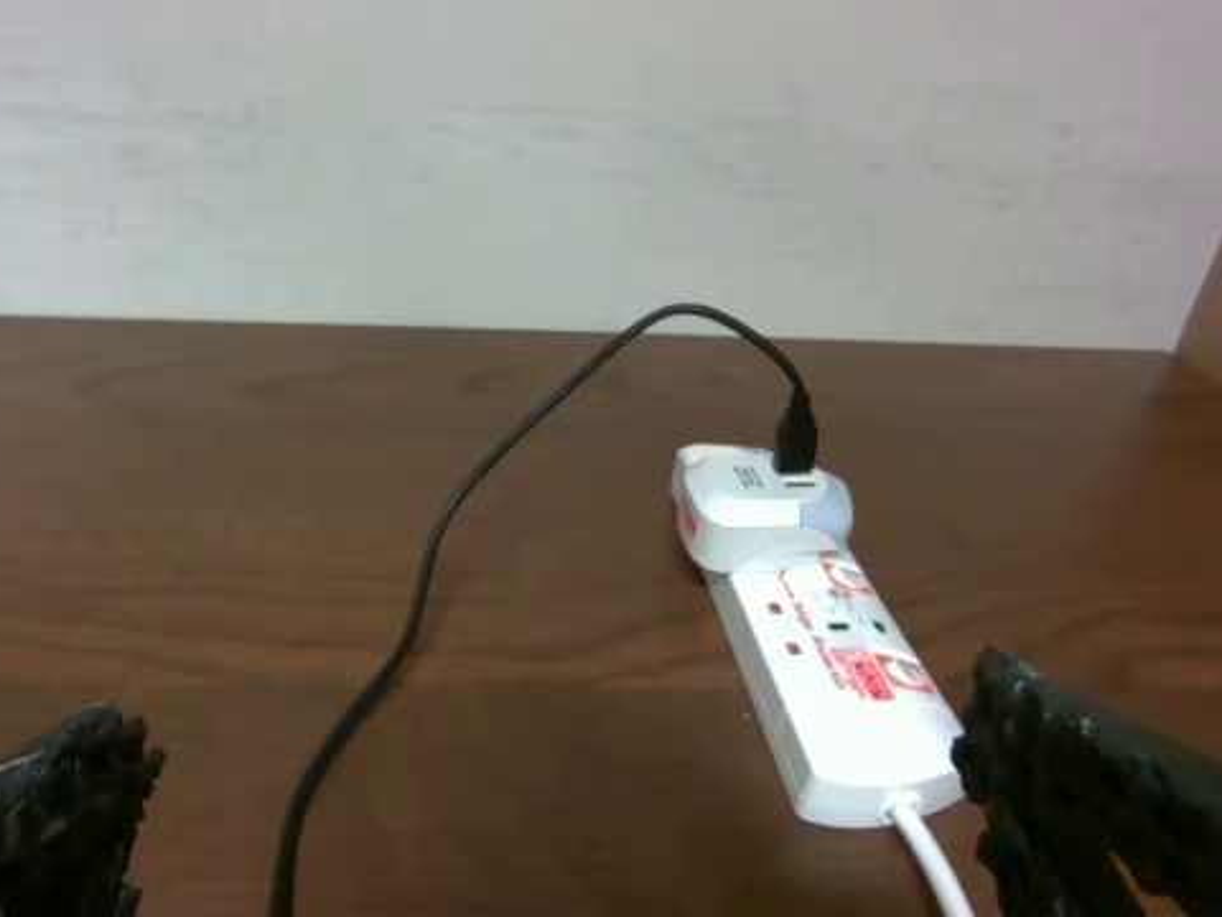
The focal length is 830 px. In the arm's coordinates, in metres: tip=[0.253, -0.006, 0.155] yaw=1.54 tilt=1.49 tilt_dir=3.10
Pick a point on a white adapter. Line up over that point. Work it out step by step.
White adapter: pixel (861, 724)
Going straight down, the gripper lands: below the picture
Gap right in the picture ≈ 0.123 m
Gap up in the picture ≈ 0.133 m
Picture right, in the arm's axes = (cos(yaw), sin(yaw)) = (cos(1.54), sin(1.54)) = (0.031, 1.000)
Picture up, in the arm's axes = (-sin(yaw), cos(yaw)) = (-1.000, 0.031)
Move = gap right * picture right + gap up * picture up = 0.123 * (0.031, 1.000) + 0.133 * (-1.000, 0.031) = (-0.129, 0.127) m
Target = tip + move = (0.253, -0.006) + (-0.129, 0.127) = (0.124, 0.121) m
Distance to move = sqrt((-0.129)^2 + 0.127^2) = 0.181 m
Lined up before moving (within 0.02 m)? 0.181 >= 0.02, so no
